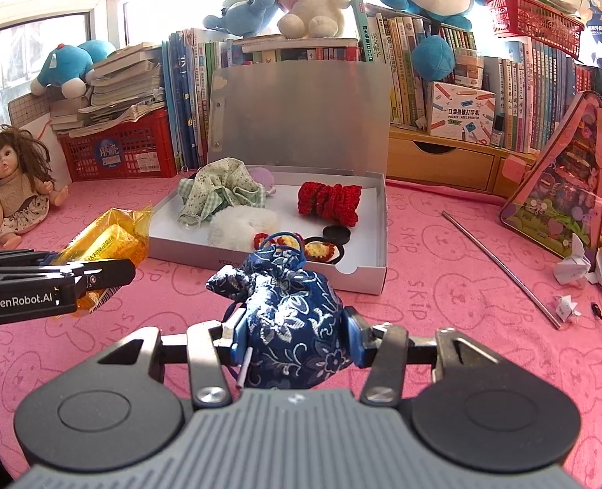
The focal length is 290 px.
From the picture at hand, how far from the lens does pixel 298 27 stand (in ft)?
1.377

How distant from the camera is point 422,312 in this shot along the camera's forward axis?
0.253m

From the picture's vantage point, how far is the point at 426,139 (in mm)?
438

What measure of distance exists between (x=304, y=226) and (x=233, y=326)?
27.2 cm

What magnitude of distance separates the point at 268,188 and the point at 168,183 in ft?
0.746

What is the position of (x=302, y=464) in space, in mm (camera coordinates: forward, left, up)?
(38, 0, -36)

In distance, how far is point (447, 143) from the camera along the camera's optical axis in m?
0.429

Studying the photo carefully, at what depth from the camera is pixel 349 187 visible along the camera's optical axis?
36.0 centimetres

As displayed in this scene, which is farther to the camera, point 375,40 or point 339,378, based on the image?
point 375,40

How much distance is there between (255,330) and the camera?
0.373ft

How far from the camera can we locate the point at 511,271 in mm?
282

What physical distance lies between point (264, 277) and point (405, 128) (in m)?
0.451

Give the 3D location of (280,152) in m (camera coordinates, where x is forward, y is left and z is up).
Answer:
(0.480, 0.035, 0.157)

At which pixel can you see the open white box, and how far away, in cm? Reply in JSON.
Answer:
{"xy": [362, 282], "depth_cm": 26.7}

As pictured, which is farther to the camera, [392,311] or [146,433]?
[392,311]

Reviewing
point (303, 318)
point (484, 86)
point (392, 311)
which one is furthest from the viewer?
point (484, 86)

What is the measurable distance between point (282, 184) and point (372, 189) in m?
0.146

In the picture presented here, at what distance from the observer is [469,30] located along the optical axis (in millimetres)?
363

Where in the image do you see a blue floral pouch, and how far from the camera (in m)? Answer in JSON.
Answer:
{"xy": [292, 320], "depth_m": 0.118}
